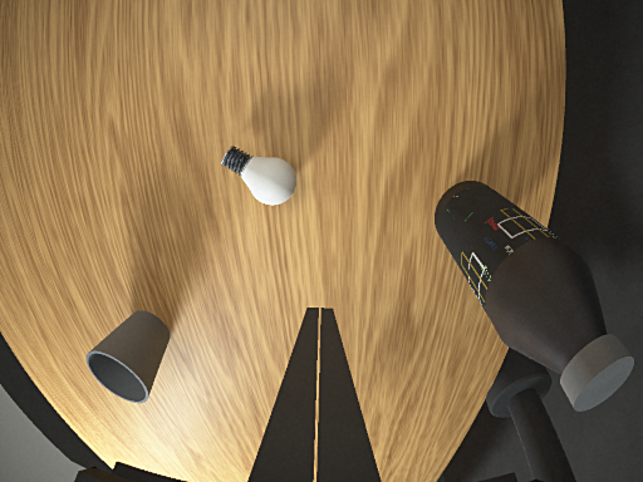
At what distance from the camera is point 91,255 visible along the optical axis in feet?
0.89

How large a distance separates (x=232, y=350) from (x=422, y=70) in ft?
1.01

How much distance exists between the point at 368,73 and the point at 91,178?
10.09 inches

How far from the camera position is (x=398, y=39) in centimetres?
17.8

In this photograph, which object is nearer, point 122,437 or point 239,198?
point 239,198

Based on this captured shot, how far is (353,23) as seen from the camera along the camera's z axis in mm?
175

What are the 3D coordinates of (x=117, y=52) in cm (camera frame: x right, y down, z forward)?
(-16.6, -15.4, 18.4)

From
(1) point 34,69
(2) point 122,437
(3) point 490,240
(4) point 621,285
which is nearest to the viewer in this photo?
(3) point 490,240

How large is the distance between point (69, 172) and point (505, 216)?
35.9 centimetres

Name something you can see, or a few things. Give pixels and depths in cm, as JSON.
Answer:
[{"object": "bottle", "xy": [533, 290], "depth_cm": 10.9}, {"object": "cup", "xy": [135, 353], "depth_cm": 24.0}, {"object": "bulb", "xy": [263, 175], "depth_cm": 19.5}]

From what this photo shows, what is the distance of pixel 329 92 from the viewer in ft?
0.65

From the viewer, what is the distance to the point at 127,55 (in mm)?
186

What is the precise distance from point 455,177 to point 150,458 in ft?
2.52

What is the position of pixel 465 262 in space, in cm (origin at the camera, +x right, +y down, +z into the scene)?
(8.3, 1.3, 16.8)

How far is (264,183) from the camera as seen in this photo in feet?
0.64

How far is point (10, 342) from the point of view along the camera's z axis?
38.5cm

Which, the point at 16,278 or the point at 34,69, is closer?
the point at 34,69

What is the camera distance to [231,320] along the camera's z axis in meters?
0.29
